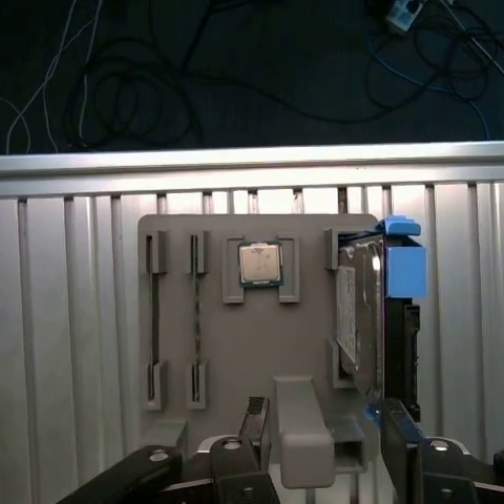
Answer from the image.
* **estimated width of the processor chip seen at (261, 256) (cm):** 3.5
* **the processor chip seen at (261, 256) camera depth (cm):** 34.8
